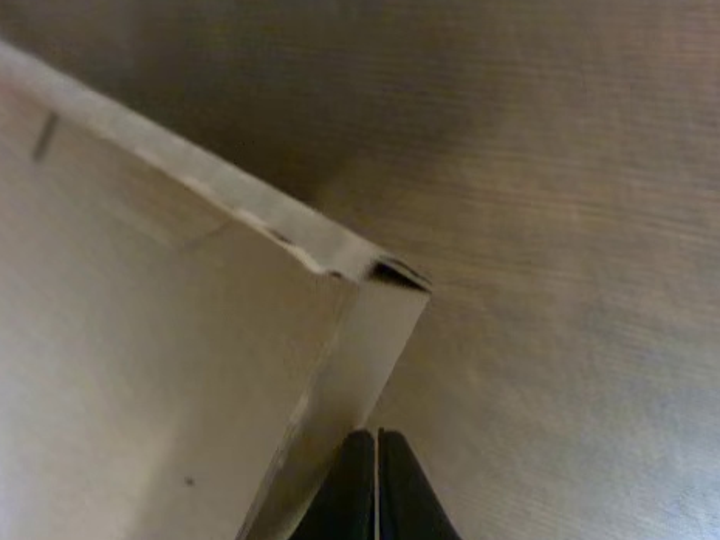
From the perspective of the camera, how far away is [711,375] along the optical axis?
0.453 feet

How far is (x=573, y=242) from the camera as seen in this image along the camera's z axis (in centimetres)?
15.1

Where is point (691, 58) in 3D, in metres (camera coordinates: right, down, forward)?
(0.091, -0.058, 0.133)

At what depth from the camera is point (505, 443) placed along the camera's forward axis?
0.544 ft

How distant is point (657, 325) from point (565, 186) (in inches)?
1.92

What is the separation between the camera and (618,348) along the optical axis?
0.486 ft

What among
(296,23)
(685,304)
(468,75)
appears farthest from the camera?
(296,23)

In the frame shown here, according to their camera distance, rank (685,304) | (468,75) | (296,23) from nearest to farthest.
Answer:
(685,304) → (468,75) → (296,23)

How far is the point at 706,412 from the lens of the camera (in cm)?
13.9

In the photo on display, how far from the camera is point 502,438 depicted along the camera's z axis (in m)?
0.166

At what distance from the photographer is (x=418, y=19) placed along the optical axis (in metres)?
0.165

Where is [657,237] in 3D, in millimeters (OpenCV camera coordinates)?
(86, -9, 141)

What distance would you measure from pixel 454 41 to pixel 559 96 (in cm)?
3.9

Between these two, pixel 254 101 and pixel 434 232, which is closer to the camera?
pixel 434 232

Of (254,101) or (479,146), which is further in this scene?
(254,101)

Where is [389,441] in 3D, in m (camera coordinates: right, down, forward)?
(0.005, 0.029, 0.085)

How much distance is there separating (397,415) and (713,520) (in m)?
0.100

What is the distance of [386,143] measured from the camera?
174 mm

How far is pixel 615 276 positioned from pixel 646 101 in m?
0.051

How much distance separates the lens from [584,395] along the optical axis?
0.154 meters

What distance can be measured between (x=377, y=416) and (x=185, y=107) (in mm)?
147

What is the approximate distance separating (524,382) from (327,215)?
0.090m

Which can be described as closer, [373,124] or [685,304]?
[685,304]
